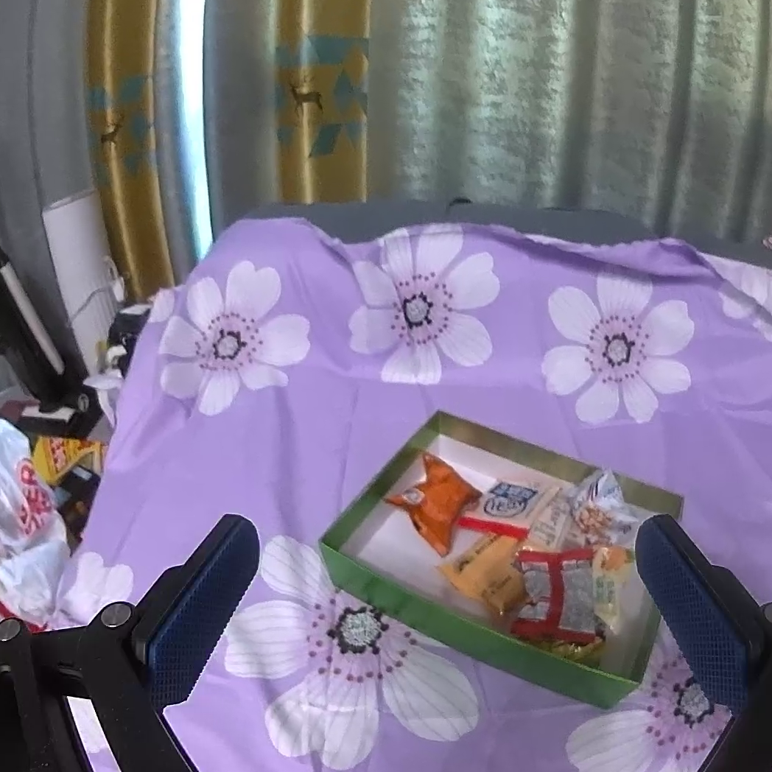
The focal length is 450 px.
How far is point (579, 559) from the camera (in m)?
0.34
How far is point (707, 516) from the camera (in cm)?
43.4
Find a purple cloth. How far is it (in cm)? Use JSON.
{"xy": [680, 369], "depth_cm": 61.6}
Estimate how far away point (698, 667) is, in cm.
6.8
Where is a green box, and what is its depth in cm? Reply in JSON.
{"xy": [590, 685], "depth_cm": 26.3}
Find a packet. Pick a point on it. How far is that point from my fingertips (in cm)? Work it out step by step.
Where the fingertips would meet: at (448, 503), depth ≈ 13.1 cm
Packet: at (434, 502), depth ≈ 40.5 cm
Ahead = object depth - fingertip depth = 40.5 - 13.1 = 27.4 cm
Right of the fingertips ≈ -1.3 cm
Down from the fingertips ≈ 7.2 cm
Straight-line distance = √(ahead² + right² + down²) = √(27.4² + (-1.3)² + 7.2²) = 28.4 cm
